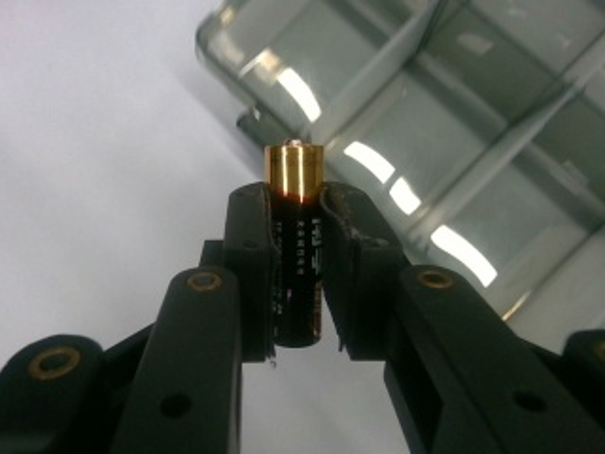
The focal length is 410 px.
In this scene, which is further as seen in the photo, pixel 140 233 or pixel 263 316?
pixel 140 233

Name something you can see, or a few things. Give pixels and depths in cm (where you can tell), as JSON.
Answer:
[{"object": "black battery", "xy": [297, 256], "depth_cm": 10.5}, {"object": "clear compartment box", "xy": [526, 142]}]

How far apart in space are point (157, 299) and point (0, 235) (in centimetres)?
8.0

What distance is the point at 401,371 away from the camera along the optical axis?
0.077 metres

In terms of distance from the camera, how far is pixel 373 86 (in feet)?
0.514

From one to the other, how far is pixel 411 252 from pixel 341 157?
46mm

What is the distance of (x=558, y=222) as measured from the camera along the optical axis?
0.163m

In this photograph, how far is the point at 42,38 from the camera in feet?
0.576

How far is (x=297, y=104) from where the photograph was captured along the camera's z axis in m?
0.168

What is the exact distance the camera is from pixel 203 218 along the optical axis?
169 millimetres

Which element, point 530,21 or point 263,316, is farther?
point 530,21

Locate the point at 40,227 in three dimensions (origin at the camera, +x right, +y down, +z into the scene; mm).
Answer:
(-117, 0, 172)

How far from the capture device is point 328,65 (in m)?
0.168

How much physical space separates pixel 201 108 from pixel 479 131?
4.38 inches

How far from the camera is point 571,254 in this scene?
0.532ft

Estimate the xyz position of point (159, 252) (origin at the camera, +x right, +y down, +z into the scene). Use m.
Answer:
(-0.061, 0.011, 0.169)

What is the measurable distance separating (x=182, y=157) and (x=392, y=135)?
86 millimetres
